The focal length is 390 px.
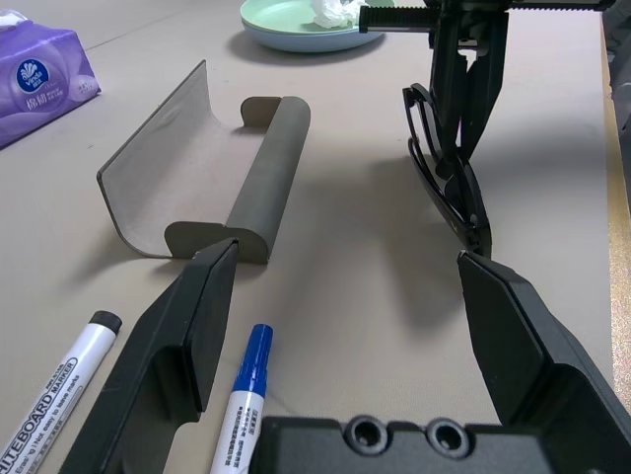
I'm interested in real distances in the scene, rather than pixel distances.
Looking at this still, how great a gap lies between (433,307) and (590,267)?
9.2 cm

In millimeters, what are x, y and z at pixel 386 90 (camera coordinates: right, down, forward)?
(69, -144, 373)

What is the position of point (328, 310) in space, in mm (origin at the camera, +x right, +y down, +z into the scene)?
(7, 35, 195)

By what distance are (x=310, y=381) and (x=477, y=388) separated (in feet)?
0.232

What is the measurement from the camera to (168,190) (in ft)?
0.859

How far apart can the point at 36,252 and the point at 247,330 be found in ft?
0.491

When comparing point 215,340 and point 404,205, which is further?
point 404,205

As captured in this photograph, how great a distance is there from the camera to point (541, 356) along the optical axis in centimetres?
7.8

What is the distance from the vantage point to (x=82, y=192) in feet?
0.912

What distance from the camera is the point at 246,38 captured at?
509 mm

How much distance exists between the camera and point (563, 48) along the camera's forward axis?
1.386 feet

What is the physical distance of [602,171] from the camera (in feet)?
0.873

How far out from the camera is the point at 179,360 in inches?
3.11

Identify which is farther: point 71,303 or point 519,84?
point 519,84

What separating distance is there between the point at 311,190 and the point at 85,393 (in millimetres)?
172

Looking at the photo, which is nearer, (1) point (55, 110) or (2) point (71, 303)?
(2) point (71, 303)

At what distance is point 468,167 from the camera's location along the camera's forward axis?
0.203 meters

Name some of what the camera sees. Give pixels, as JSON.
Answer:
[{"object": "open grey glasses case", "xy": [213, 162]}]
